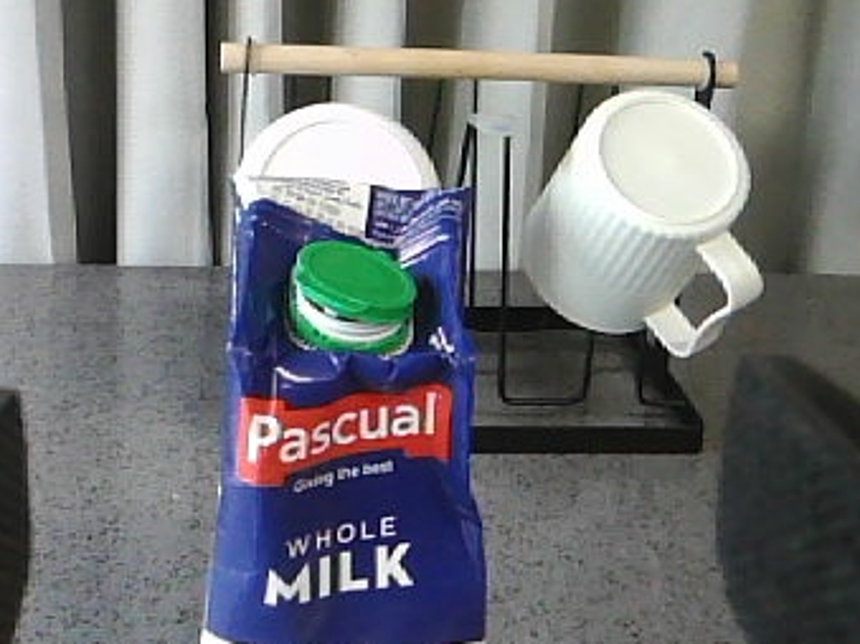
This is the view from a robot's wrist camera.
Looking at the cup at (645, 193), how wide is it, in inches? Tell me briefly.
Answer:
The breadth of the cup at (645, 193) is about 3.9in.
